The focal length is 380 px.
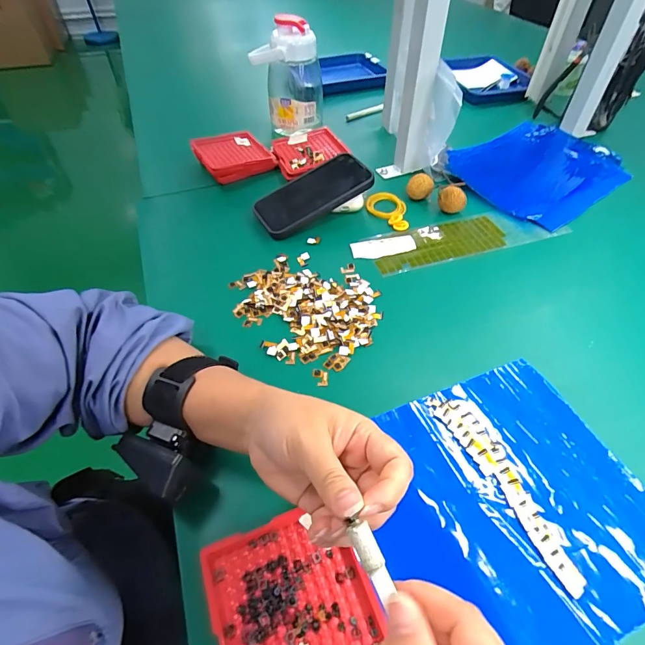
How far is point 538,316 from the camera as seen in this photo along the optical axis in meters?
0.42

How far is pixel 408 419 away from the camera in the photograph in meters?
0.34

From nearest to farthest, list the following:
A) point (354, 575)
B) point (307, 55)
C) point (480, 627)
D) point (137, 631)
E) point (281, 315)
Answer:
point (480, 627), point (354, 575), point (137, 631), point (281, 315), point (307, 55)

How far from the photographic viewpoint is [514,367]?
371mm

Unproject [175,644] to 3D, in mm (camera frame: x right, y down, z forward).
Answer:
(-112, 245, 292)

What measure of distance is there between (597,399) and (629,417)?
0.093 feet

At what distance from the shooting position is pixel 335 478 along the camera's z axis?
20.0 cm

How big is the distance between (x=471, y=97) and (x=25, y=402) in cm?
89.3

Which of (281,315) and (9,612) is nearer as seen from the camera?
(9,612)

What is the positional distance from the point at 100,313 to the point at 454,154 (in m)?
0.53

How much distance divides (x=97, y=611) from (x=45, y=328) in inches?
7.46

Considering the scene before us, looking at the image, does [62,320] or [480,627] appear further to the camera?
[62,320]

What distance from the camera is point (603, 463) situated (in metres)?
0.31

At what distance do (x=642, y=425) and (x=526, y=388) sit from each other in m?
0.10

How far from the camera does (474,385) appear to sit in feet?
1.17

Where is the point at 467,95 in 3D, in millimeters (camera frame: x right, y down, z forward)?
(295, -462, 783)

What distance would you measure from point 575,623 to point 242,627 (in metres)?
0.21

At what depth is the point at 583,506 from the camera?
289mm

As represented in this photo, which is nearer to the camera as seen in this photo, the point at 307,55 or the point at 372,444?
the point at 372,444

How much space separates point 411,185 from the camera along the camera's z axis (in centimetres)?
54.6

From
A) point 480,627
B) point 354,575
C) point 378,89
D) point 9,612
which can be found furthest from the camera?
point 378,89

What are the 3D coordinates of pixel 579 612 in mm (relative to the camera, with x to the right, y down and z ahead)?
(165, 186, 247)

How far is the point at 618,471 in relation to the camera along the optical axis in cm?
30.7
